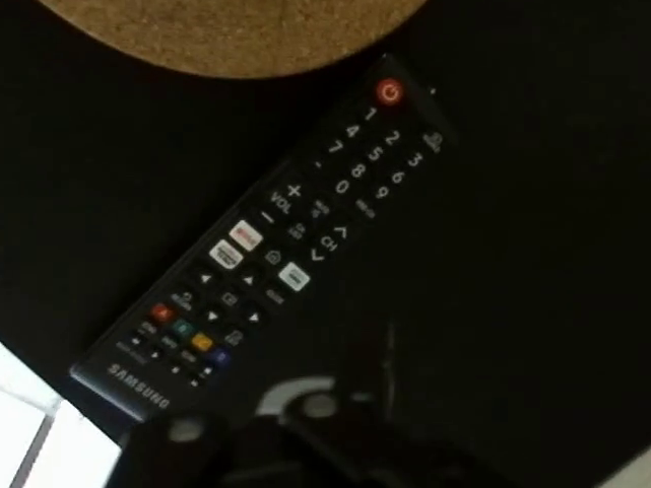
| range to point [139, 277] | 30.1 centimetres |
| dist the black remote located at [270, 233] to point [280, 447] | 17.4 centimetres |
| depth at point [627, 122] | 29.7 centimetres |
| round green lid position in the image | Not in frame |
